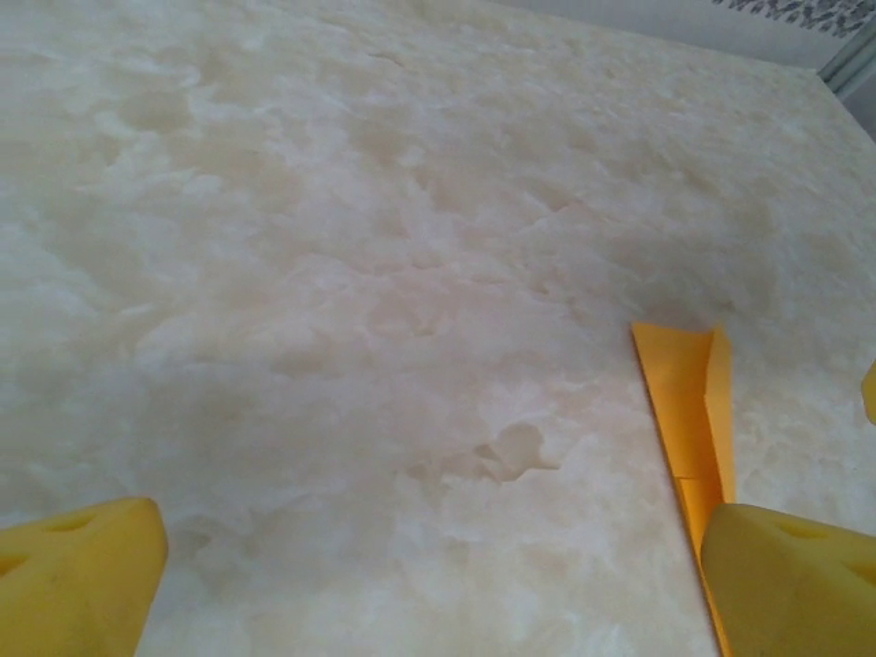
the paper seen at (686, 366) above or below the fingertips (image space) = Above.
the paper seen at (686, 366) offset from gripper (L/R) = Right by 15.7 cm.
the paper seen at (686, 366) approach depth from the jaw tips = 22.2 cm.
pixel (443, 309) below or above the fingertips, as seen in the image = Above.
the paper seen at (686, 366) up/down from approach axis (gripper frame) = Down by 9.3 cm.
